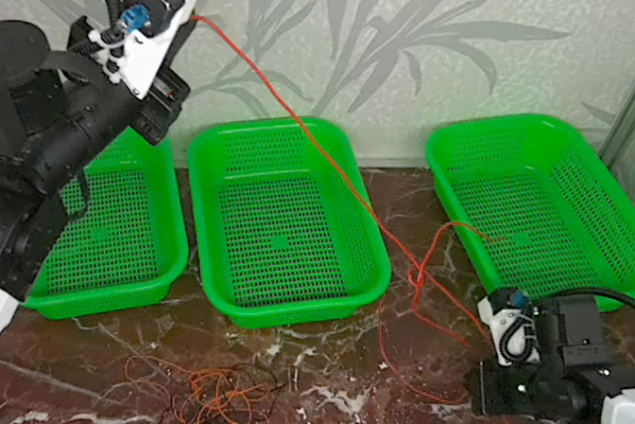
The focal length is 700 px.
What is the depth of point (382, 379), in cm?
97.7
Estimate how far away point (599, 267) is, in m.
1.088
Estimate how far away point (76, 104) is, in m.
0.504
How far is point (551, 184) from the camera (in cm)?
119.6
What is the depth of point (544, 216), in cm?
116.1
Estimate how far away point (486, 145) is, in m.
1.198
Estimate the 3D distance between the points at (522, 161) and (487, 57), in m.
0.206
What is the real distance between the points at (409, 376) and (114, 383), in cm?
41.3
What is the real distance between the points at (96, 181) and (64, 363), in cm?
35.6
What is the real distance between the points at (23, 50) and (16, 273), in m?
0.145
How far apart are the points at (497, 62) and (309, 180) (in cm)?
36.1
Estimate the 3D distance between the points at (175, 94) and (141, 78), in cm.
2.8
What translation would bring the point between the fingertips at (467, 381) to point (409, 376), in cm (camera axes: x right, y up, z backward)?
-5.7, -0.9, -7.4
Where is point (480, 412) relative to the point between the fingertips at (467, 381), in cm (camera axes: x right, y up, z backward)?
-1.8, -1.2, 10.4
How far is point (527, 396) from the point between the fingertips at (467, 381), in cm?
14.7
